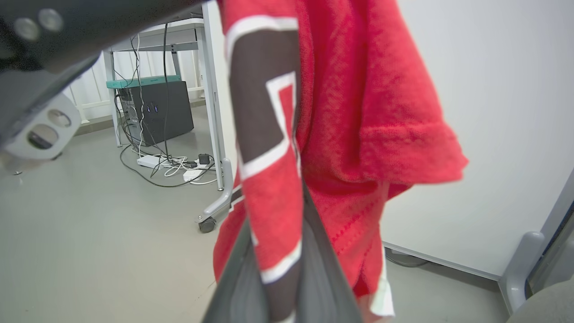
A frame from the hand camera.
The camera sees the computer tower seen at (157, 112) at a depth of 1713 mm.
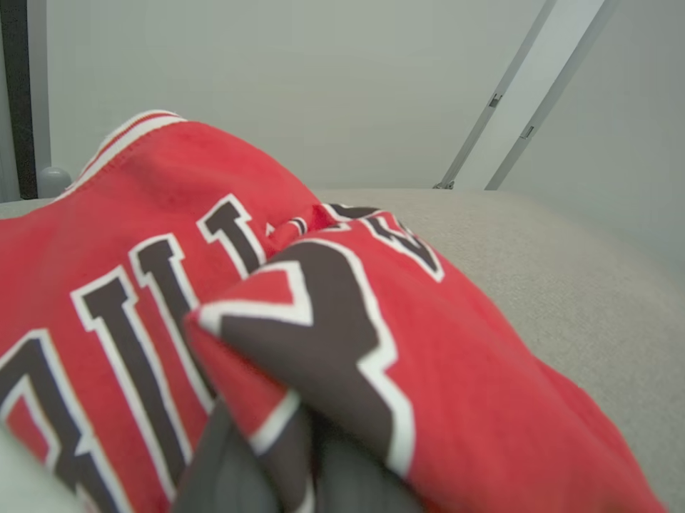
The camera sees the surface at (573, 308) at a depth of 312 mm.
